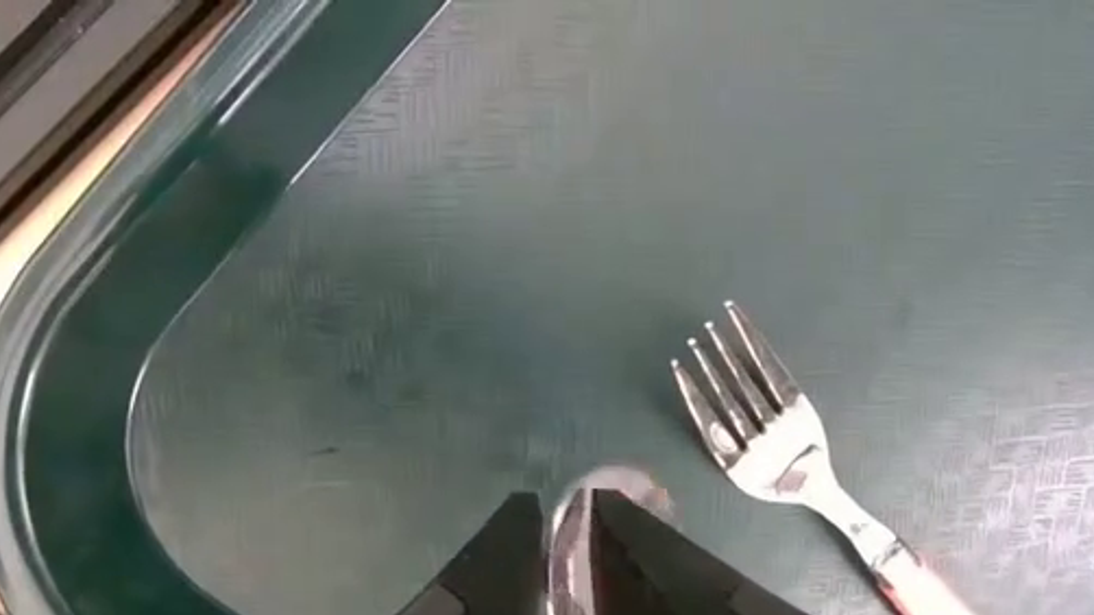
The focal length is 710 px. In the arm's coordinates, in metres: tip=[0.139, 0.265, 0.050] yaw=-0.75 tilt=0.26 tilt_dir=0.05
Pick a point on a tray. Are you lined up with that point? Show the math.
Tray: at (349, 317)
Where the gripper would land: (498, 442)
Offset right in the picture ≈ -0.033 m
Offset up in the picture ≈ 0.031 m
Picture right, in the arm's axes = (cos(yaw), sin(yaw)) = (cos(-0.75), sin(-0.75)) = (0.732, -0.682)
Picture up, in the arm's axes = (-sin(yaw), cos(yaw)) = (0.682, 0.732)
Move = offset right × picture right + offset up × picture up = -0.033 × (0.732, -0.682) + 0.031 × (0.682, 0.732) = (-0.003, 0.045) m
New position = tip + move = (0.139, 0.265) + (-0.003, 0.045) = (0.136, 0.310) m
Length of the move = √((-0.003)² + 0.045²) = 0.045 m
Lined up (within 0.02 m)? 0.045 ≥ 0.02, so no
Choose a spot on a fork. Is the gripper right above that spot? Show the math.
Fork: at (757, 417)
Where the gripper would land: (498, 442)
Offset right in the picture ≈ 0.066 m
Offset up in the picture ≈ 0.004 m
Picture right, in the arm's axes = (cos(yaw), sin(yaw)) = (cos(-0.75), sin(-0.75)) = (0.732, -0.682)
Picture up, in the arm's axes = (-sin(yaw), cos(yaw)) = (0.682, 0.732)
Move = offset right × picture right + offset up × picture up = 0.066 × (0.732, -0.682) + 0.004 × (0.682, 0.732) = (0.051, -0.042) m
New position = tip + move = (0.139, 0.265) + (0.051, -0.042) = (0.190, 0.223) m
Length of the move = √(0.051² + (-0.042)²) = 0.066 m
Lined up (within 0.02 m)? 0.066 ≥ 0.02, so no
